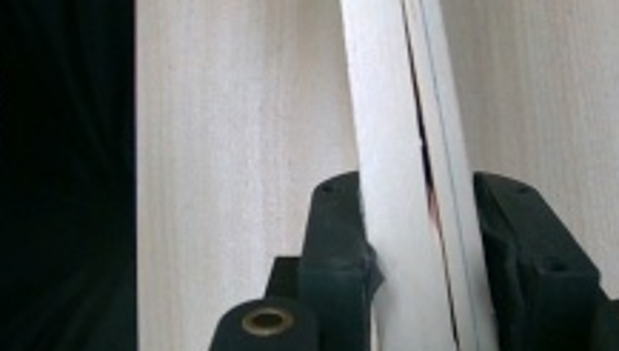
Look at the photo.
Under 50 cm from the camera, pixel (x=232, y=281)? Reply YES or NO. YES.
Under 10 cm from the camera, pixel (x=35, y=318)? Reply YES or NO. NO.
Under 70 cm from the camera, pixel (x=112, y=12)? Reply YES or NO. YES.
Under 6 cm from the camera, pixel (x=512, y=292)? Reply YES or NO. NO.
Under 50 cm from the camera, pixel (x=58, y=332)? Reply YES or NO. YES.
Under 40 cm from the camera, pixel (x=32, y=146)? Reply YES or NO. YES.
